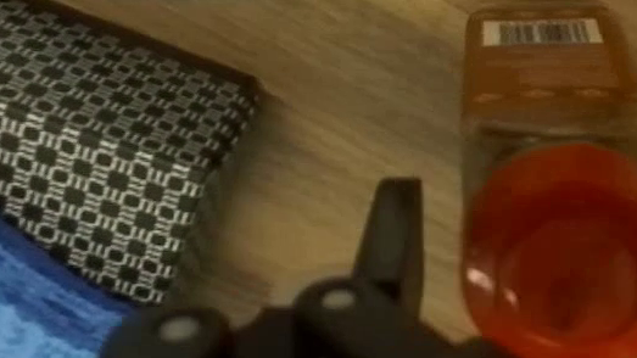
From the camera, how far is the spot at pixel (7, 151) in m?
0.229
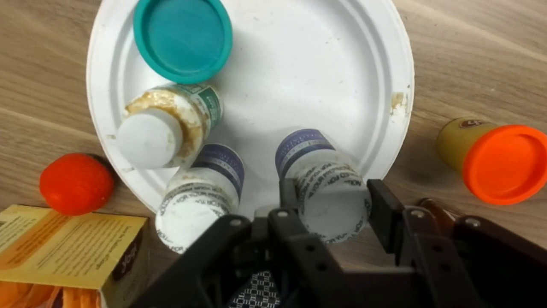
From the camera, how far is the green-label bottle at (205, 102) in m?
0.180
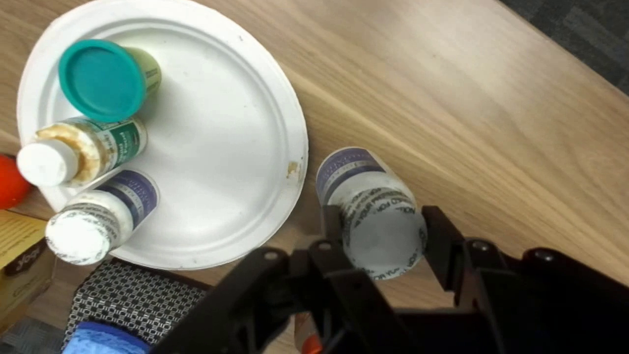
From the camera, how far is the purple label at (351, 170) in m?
0.187
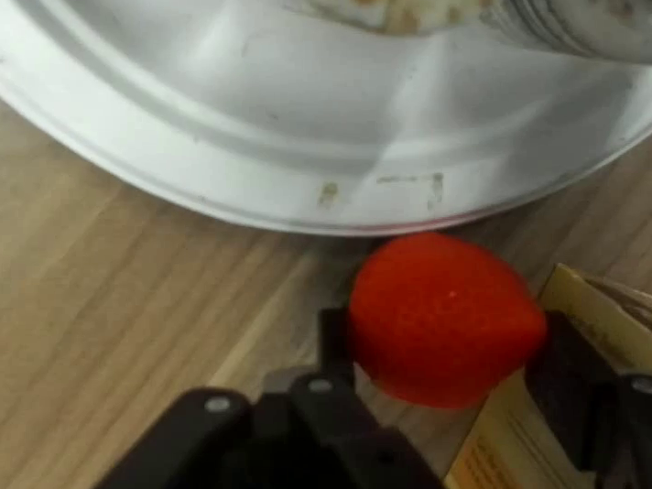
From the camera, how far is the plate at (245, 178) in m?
0.151
